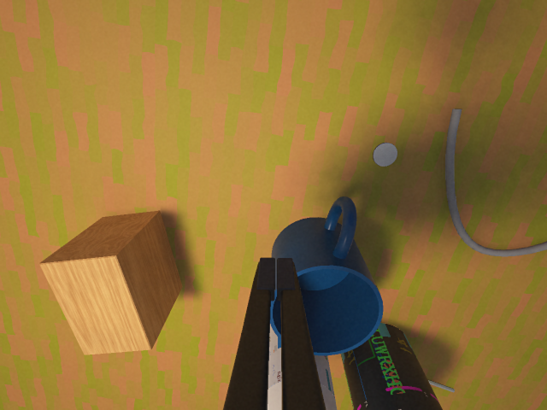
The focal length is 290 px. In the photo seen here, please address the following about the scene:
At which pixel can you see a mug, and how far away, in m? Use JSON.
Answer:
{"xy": [330, 291], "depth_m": 0.291}

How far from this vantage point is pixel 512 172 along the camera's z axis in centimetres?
25.3

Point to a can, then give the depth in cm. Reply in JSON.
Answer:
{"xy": [387, 374], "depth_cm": 25.7}

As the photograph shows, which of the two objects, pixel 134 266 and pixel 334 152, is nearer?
pixel 134 266

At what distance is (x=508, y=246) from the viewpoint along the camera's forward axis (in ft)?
0.917

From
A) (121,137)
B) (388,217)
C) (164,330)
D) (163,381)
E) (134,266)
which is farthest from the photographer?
(163,381)

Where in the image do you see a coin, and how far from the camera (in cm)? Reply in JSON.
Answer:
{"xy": [385, 154], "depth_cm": 24.7}

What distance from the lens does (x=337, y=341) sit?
0.236 metres

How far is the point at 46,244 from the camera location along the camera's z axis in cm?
29.0

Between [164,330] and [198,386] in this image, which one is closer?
[164,330]

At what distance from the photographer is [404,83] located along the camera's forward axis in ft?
0.749

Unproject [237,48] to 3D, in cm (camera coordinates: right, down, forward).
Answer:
(-2.7, -11.9, 22.2)

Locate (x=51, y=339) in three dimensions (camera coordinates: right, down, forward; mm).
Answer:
(-255, 155, 337)

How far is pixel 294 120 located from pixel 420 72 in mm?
102

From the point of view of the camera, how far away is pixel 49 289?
310 millimetres

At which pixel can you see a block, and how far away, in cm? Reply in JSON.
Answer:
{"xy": [116, 283], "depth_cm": 20.8}

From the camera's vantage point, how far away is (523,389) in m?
0.351

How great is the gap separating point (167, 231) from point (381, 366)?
0.766 ft

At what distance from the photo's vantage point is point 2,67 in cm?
23.1

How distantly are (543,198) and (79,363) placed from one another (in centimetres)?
51.9

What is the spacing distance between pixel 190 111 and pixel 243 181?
72 mm
